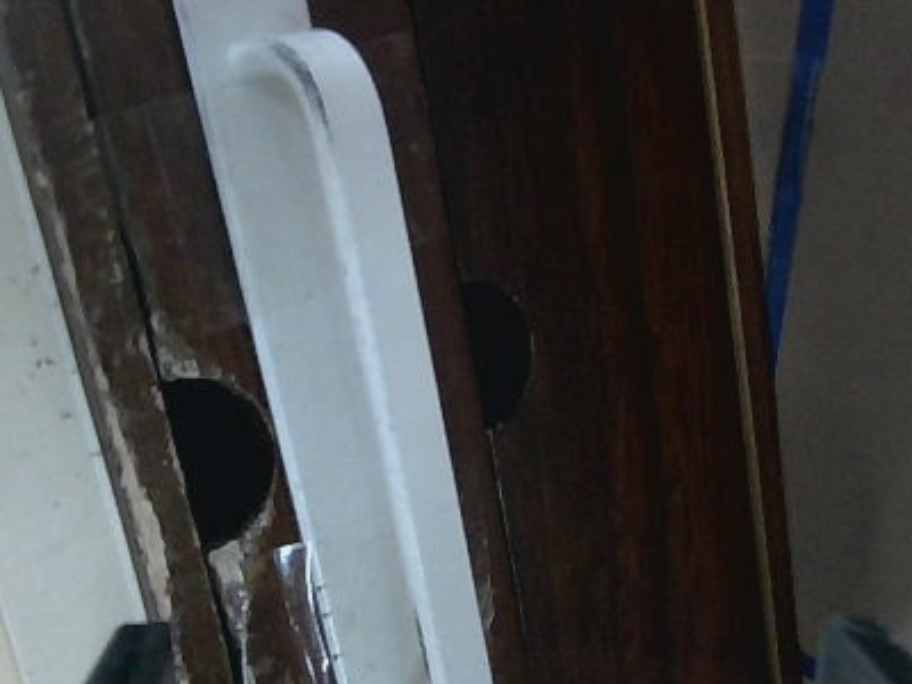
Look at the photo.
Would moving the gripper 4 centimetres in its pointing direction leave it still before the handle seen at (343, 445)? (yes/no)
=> Yes
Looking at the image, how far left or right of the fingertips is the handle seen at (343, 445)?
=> 1.2 inches left
